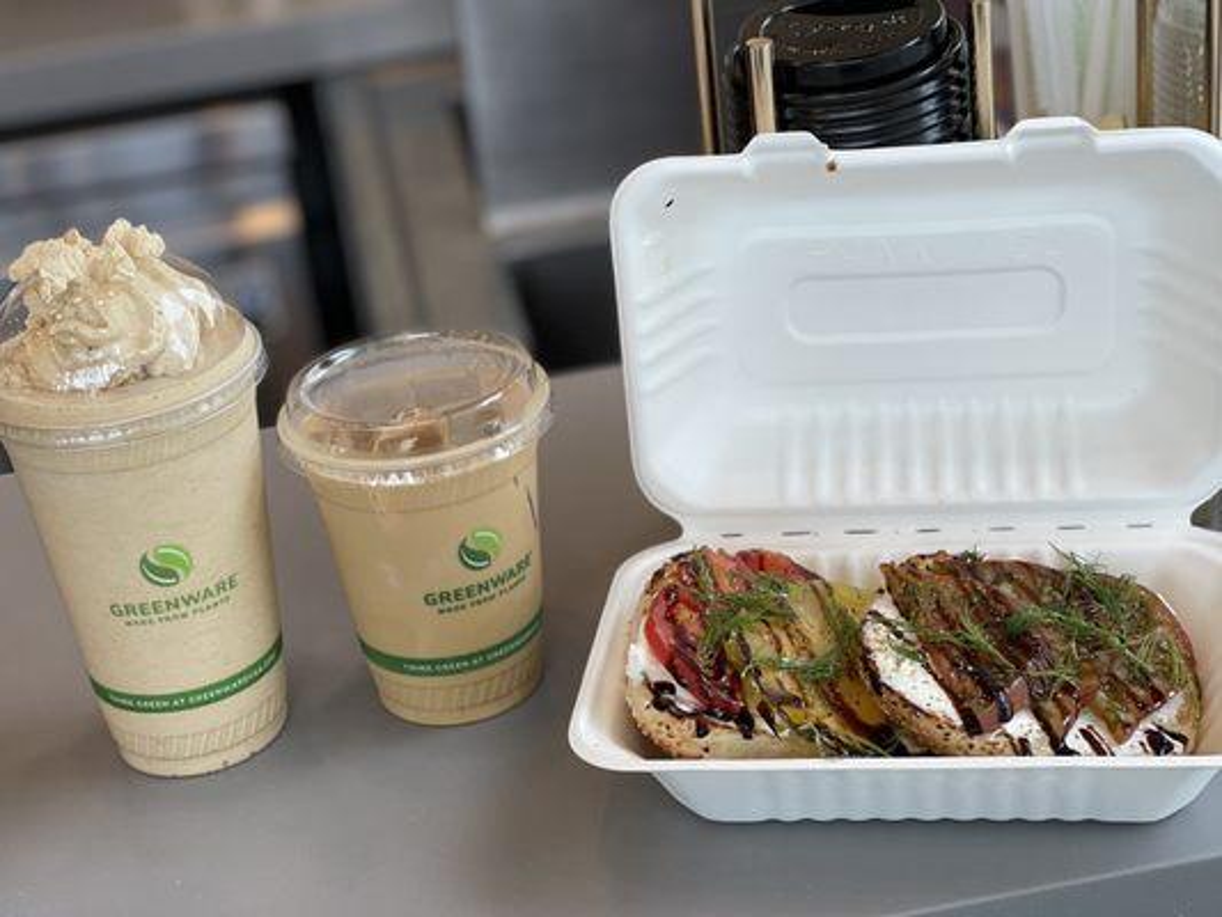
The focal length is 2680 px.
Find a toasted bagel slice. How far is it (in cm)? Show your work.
Position in the image: (1028, 659)
Edge pixels: (863, 633), (1200, 688)
Size in the image = sqrt((1200 - 863)**2 + (688 - 633)**2) = 341 px
Real size ~ 11.5 cm
Depth = focal length * real size / size in the image = 2680 * 11.5 / 341 = 90.4 cm
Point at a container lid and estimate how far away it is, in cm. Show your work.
Position in the image: (413, 406)
Edge pixels: (278, 427), (549, 388)
Size in the image = sqrt((549 - 278)**2 + (427 - 388)**2) = 274 px
Real size ~ 9.7 cm
Depth = focal length * real size / size in the image = 2680 * 9.7 / 274 = 94.9 cm
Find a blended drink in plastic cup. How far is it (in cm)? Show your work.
Position in the image: (429, 514)
Edge pixels: (402, 335), (466, 720)
Size in the image = sqrt((466 - 402)**2 + (720 - 335)**2) = 390 px
Real size ~ 13.9 cm
Depth = focal length * real size / size in the image = 2680 * 13.9 / 390 = 95.5 cm
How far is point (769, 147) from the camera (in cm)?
95.8
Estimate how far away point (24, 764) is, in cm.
98.2
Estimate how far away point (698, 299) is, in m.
1.01
